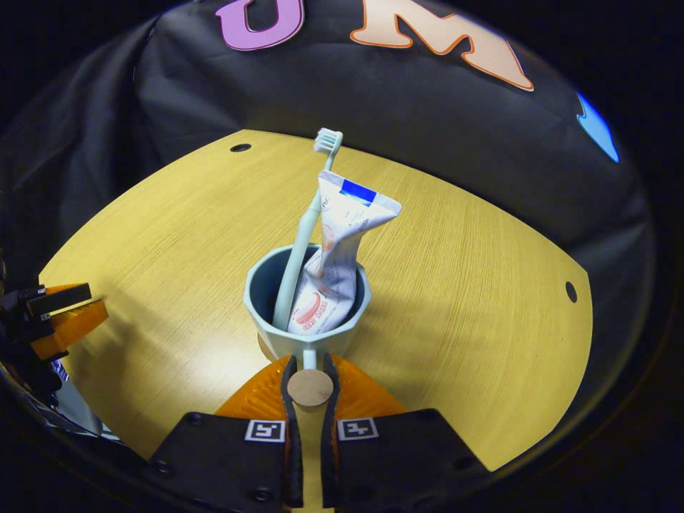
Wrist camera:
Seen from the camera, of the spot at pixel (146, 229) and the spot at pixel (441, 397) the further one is the spot at pixel (146, 229).
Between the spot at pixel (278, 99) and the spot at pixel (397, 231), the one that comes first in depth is the spot at pixel (397, 231).
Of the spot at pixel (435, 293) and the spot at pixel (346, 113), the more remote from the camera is the spot at pixel (346, 113).
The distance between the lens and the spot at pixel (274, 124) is 20.6 inches.
